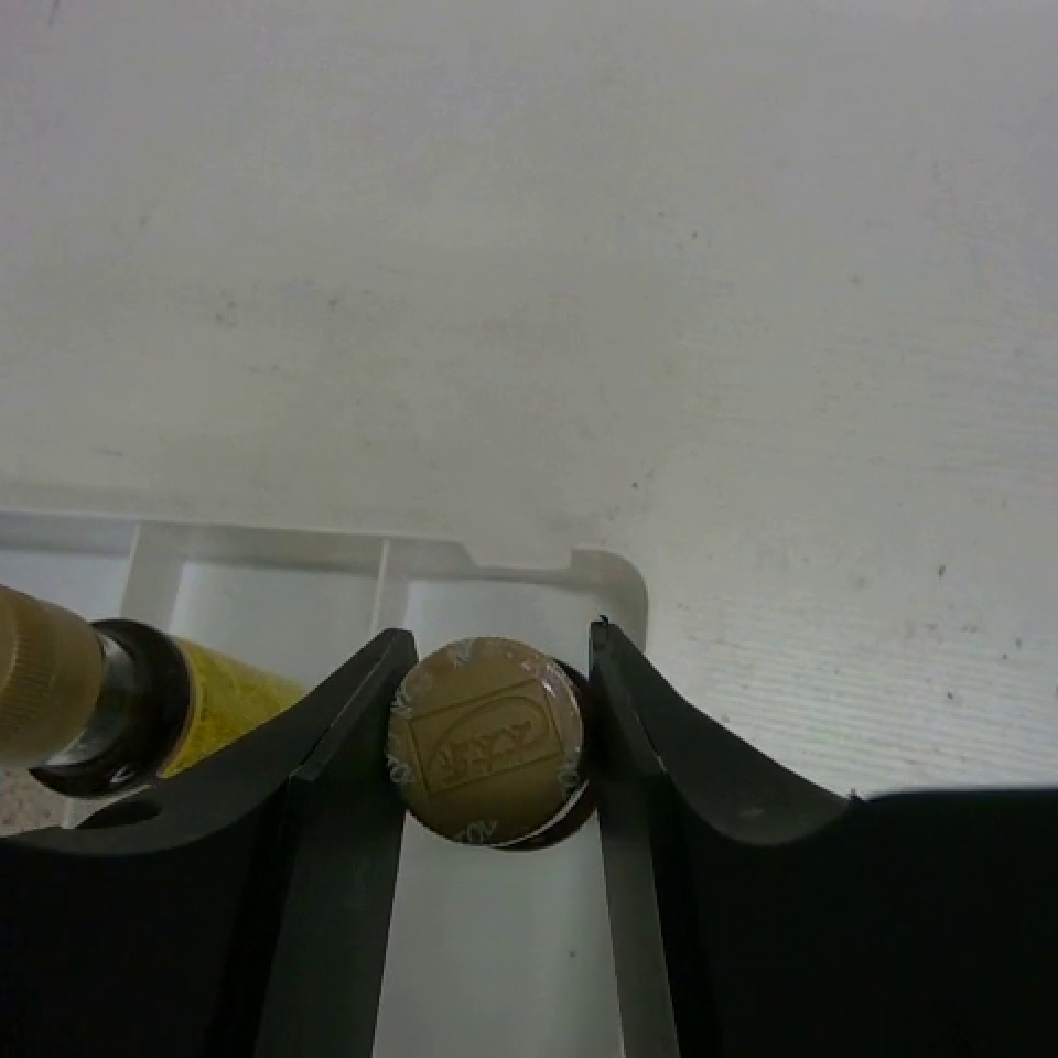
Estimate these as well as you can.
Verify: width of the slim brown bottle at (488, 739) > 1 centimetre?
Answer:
yes
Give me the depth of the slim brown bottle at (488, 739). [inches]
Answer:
About 4.5 inches.
